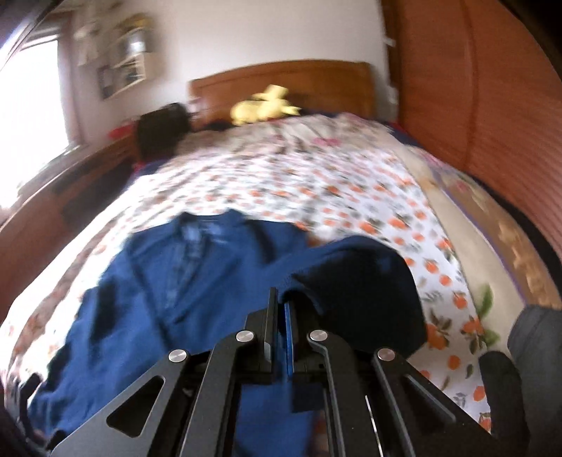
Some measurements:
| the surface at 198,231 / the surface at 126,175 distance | 54.9 inches |
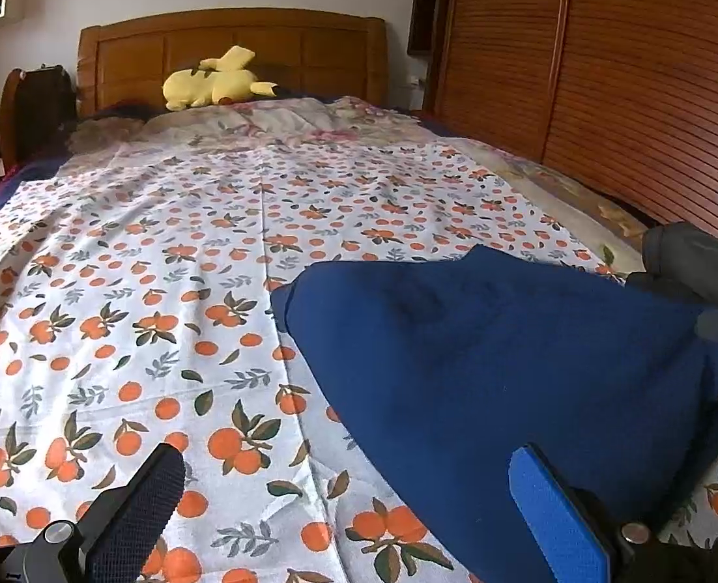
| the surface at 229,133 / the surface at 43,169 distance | 24.4 inches |
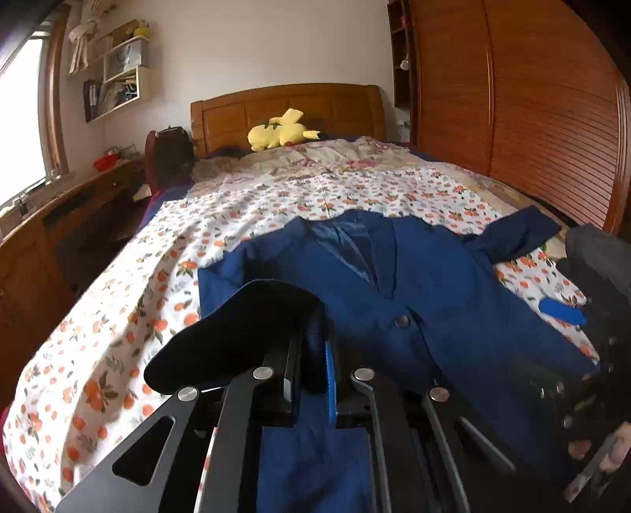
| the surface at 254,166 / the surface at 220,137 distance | 21.9 inches |
